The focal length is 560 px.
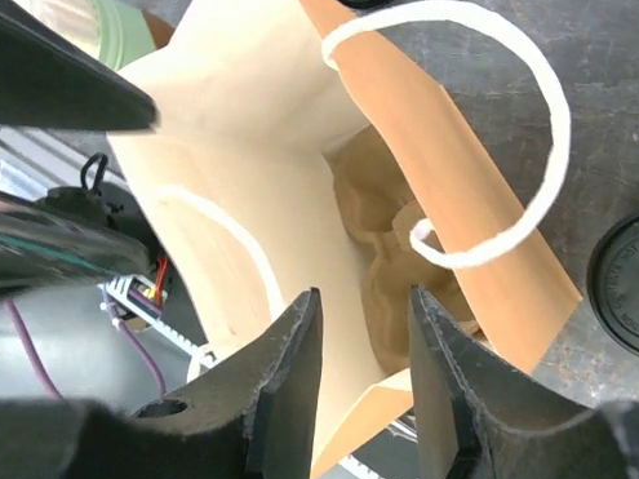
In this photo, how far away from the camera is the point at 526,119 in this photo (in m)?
0.432

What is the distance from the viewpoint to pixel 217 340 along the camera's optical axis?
0.249 m

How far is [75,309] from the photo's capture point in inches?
27.67

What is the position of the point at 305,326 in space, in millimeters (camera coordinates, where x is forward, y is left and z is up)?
(115, 3, -18)

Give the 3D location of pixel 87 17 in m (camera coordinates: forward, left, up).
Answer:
(0.438, 0.175, 0.168)

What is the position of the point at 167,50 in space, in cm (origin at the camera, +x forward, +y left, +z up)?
(26.3, 6.9, 8.7)

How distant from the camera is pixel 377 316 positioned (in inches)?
14.11

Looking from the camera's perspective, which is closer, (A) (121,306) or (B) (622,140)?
(B) (622,140)

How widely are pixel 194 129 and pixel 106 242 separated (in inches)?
5.96

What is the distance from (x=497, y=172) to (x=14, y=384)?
67.4cm

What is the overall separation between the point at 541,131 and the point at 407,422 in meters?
0.269

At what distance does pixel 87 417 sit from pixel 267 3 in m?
0.245

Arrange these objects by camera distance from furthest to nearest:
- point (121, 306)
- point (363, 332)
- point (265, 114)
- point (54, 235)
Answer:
point (121, 306) → point (363, 332) → point (265, 114) → point (54, 235)

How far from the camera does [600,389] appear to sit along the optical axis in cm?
40.2

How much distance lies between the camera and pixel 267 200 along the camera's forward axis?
32.9 cm

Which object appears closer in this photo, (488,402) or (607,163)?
(488,402)

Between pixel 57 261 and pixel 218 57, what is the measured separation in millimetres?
154

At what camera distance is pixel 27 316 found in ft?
2.453

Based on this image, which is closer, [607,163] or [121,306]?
[607,163]

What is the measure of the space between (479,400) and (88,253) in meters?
0.112

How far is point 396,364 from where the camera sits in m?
0.343

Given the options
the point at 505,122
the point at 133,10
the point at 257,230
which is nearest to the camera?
the point at 257,230

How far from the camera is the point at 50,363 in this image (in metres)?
0.724
